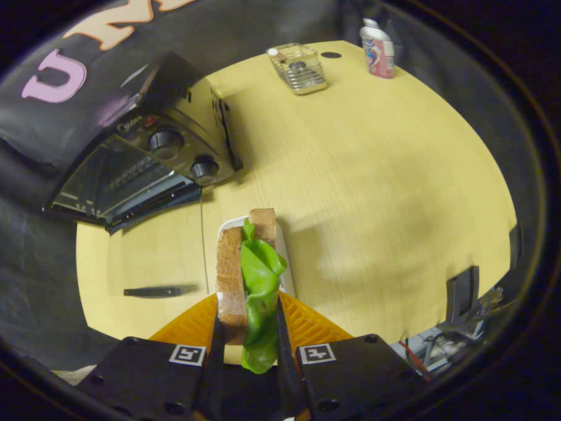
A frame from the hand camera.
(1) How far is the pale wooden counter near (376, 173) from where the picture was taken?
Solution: About 25.6 centimetres from the camera.
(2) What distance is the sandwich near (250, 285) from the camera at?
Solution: Roughly 11.0 centimetres.
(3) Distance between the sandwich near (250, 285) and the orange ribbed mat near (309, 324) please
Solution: They're about 4.4 centimetres apart.
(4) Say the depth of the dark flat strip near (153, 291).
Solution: Depth: 28.9 centimetres.
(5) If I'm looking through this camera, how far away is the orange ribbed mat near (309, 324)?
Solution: Somewhere near 9.2 centimetres.
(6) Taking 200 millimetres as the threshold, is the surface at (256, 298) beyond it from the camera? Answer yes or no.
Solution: No.
